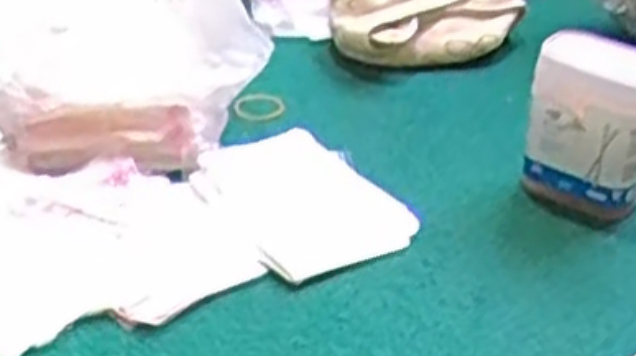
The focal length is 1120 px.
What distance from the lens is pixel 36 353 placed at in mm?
470

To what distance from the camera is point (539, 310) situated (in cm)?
52.6

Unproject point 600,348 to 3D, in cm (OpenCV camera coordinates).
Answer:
(12.7, 7.7, 50.1)

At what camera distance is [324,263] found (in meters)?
0.54

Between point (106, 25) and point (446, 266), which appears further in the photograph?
point (106, 25)

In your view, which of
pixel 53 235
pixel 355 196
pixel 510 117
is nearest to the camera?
pixel 53 235

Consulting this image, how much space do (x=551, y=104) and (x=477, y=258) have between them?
9.5 cm

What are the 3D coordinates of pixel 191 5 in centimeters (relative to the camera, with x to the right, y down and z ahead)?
(-6.9, -9.5, 61.4)

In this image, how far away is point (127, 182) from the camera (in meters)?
0.56

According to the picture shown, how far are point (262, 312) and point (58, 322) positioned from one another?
0.09 meters

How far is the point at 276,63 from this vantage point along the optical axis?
736 mm

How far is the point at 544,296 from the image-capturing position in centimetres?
53.6

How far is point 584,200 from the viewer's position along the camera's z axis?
1.930 feet

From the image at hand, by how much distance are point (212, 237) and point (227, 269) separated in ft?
0.07

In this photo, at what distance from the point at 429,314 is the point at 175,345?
11.7 cm

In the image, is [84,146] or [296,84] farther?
[296,84]

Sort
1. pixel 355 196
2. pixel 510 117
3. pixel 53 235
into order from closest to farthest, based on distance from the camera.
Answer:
pixel 53 235 < pixel 355 196 < pixel 510 117

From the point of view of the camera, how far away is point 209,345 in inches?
19.17

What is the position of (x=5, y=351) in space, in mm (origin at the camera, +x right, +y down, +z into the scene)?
(-128, 71, 469)

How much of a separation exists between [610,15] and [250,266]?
393 mm

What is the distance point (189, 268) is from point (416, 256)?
0.11 meters

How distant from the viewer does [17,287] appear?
1.629 feet

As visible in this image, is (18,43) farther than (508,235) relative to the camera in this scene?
Yes
